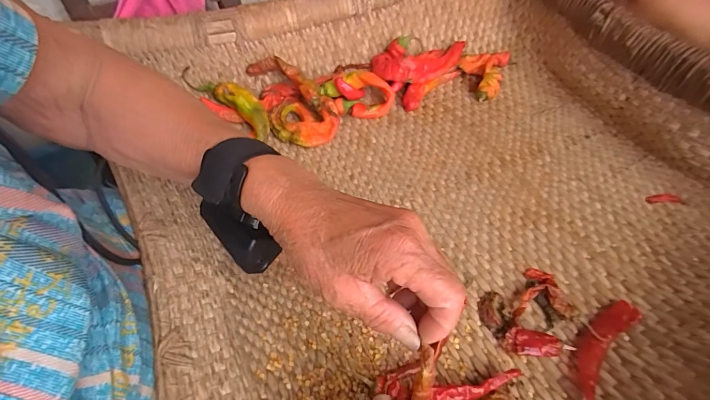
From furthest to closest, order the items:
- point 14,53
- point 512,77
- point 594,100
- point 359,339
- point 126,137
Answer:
point 512,77 → point 594,100 → point 359,339 → point 126,137 → point 14,53

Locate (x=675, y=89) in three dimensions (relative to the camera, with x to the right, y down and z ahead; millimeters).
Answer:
(341, -118, 404)

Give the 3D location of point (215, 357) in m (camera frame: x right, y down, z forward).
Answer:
(-0.105, 0.118, 0.281)

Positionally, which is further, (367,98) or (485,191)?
(367,98)

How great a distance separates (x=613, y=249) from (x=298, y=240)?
327 mm

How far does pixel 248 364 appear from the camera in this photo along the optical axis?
0.937 ft

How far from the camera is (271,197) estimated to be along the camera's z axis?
8.71 inches

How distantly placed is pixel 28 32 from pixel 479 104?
18.21 inches

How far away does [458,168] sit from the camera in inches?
16.84

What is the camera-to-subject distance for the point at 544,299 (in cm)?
32.7

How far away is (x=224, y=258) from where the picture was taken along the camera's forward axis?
1.118ft

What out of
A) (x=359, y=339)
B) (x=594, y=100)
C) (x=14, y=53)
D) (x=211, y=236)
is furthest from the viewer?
(x=594, y=100)

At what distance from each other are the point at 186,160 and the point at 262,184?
2.41 inches

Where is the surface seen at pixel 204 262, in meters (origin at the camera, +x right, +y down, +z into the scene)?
(-0.132, 0.054, 0.328)

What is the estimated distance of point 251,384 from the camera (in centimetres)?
27.7

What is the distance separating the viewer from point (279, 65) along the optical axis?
0.457 metres

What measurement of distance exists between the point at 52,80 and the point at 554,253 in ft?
1.388

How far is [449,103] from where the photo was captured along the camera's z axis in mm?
508

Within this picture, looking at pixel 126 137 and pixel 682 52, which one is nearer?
pixel 126 137

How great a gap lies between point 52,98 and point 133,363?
0.180 meters

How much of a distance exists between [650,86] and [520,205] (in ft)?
0.670

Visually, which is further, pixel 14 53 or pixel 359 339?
pixel 359 339

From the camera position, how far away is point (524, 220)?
0.387 meters
